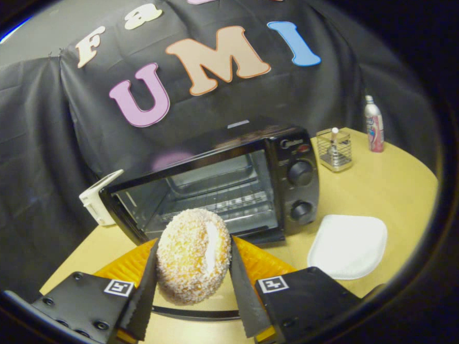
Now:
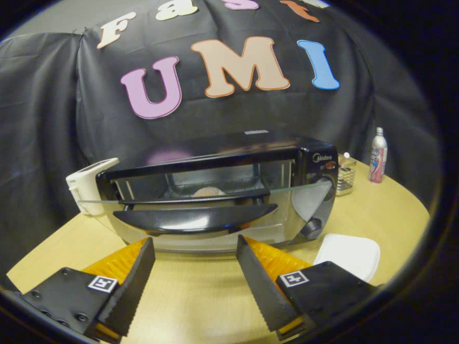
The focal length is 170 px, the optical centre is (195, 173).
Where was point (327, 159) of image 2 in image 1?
[298, 143]
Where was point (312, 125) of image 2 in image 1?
[304, 103]
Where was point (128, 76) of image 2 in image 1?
[115, 90]
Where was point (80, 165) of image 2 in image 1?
[91, 181]
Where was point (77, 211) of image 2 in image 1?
[96, 224]
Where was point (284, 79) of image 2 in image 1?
[263, 64]
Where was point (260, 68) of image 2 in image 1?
[237, 57]
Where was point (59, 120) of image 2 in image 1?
[62, 143]
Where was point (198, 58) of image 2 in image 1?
[176, 59]
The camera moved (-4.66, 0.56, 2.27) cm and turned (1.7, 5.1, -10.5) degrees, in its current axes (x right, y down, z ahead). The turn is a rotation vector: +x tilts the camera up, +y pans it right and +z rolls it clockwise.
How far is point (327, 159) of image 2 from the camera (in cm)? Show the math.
In image 1: (298, 143)
Lens distortion: too large to triangulate
Depth ≈ 15.5 cm
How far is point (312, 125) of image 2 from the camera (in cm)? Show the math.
In image 1: (304, 103)
Lens distortion: too large to triangulate
Depth ≈ 55.5 cm
